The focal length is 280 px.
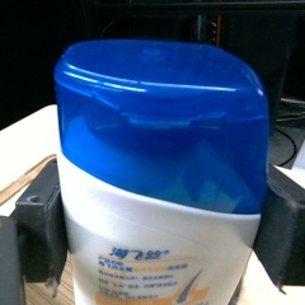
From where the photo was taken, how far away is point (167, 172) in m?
0.062

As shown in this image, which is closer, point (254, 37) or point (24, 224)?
point (24, 224)

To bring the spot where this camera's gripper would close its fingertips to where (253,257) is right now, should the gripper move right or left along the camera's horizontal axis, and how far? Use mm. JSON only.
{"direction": "right", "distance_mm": 107}

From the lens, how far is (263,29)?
1.181m

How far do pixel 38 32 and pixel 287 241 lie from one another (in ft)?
3.867

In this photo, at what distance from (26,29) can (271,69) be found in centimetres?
101.9

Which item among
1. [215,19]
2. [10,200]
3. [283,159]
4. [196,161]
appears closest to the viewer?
[196,161]

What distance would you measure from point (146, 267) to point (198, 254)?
0.014 metres

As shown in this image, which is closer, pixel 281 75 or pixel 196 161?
pixel 196 161

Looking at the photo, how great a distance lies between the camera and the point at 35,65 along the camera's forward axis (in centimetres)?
106.8

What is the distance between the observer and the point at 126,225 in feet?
0.215

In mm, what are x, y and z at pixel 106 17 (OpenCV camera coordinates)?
(-206, -598, 1201)

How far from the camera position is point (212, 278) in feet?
0.259

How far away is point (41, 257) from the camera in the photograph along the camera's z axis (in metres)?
0.071

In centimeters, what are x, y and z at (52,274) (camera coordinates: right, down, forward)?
(-2.7, 3.3, 7.3)

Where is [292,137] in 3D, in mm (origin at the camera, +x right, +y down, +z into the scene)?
(748, -79, 1544)

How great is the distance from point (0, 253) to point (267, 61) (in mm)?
1355

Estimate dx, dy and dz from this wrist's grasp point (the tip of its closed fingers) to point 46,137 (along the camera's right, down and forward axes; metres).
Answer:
(-0.208, -0.035, 0.416)

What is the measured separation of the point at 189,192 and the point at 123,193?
0.050 ft

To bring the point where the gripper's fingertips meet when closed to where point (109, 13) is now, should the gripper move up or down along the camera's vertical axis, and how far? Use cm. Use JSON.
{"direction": "up", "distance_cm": 60.0}

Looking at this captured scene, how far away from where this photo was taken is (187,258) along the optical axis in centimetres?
7.2

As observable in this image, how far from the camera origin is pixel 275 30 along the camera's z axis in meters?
1.161

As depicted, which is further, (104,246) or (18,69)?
(18,69)

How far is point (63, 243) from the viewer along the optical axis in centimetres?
7.9

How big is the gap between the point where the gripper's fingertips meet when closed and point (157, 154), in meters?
0.053

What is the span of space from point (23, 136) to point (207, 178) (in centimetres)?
55.3

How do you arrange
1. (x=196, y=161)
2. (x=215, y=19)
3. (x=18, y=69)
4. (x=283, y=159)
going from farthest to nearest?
(x=215, y=19)
(x=283, y=159)
(x=18, y=69)
(x=196, y=161)
